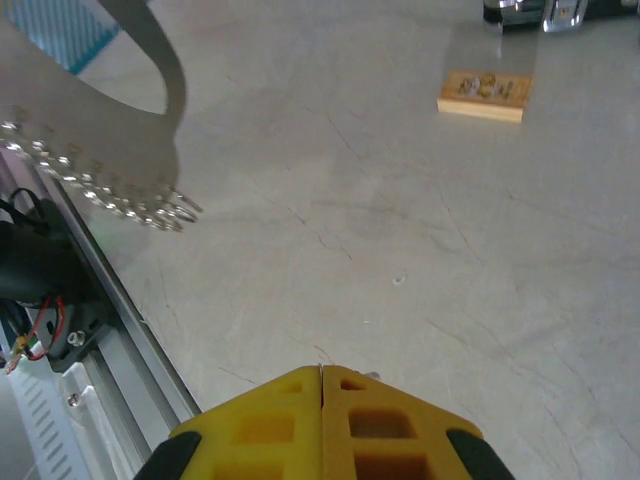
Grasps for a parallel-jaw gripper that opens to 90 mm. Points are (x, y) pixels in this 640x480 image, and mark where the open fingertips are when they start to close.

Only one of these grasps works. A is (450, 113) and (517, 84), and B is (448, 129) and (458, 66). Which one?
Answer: B

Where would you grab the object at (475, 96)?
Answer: [[437, 90], [539, 102]]

